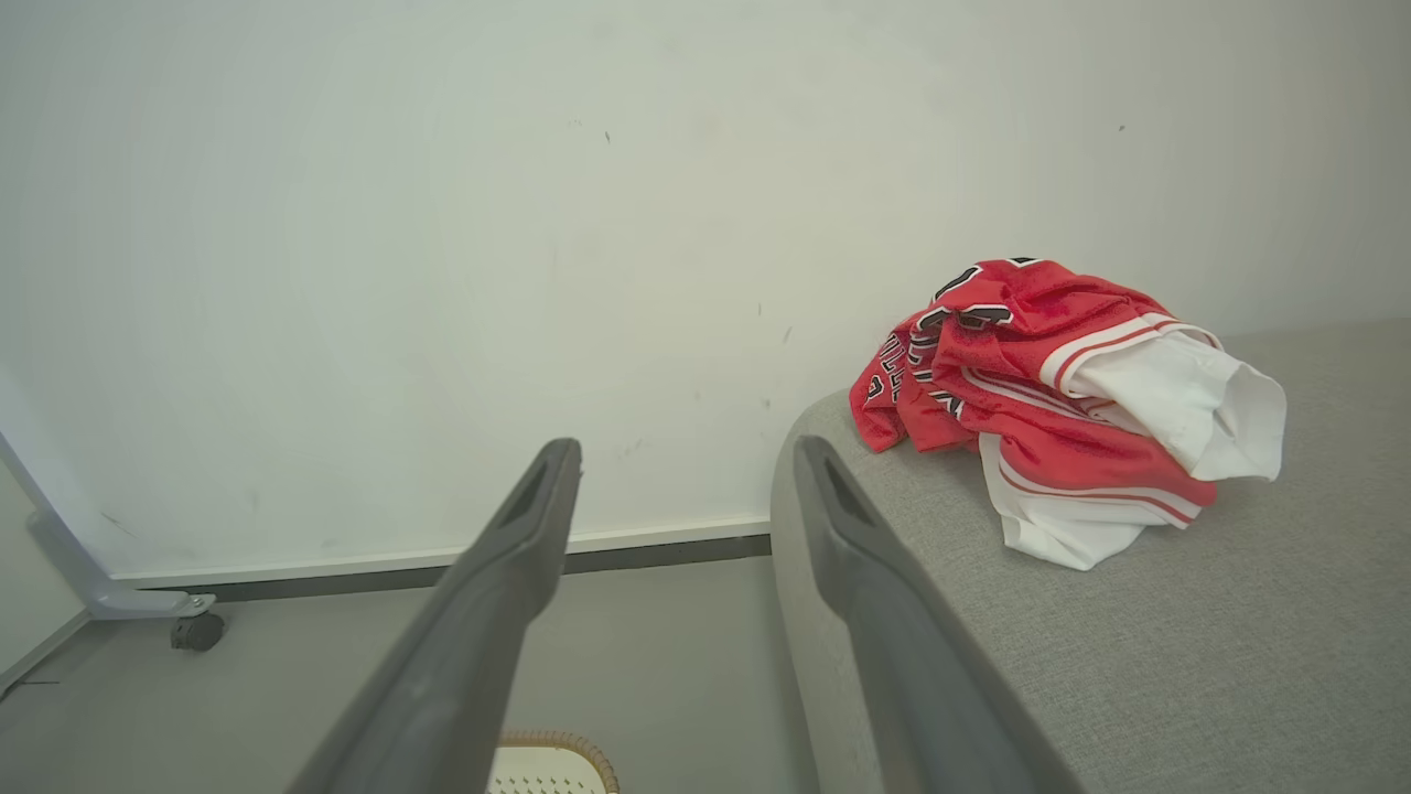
Query: What's nearer the camera in this picture, the seat located at 1159,641 or the clothing located at 1048,376?
Result: seat
Query: What does the clothing located at 1048,376 measure across, in inches?
Result: 7.3
